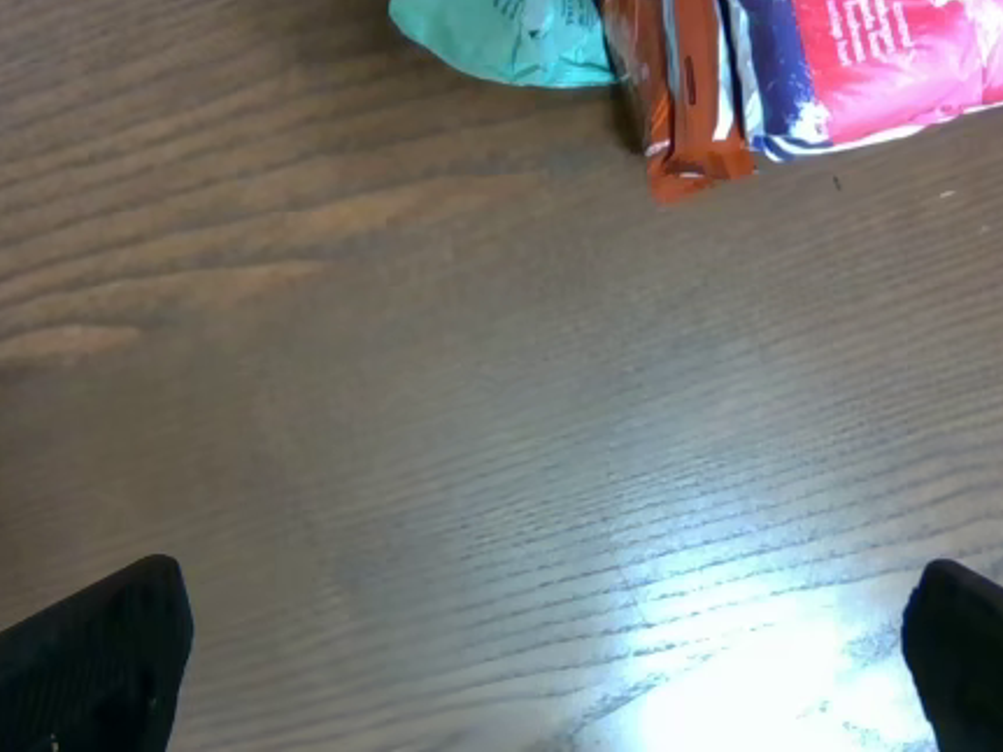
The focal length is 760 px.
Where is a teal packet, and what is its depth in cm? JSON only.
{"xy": [496, 10], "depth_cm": 22.5}
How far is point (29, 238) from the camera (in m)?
0.278
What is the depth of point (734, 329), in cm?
26.7
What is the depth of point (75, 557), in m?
0.284
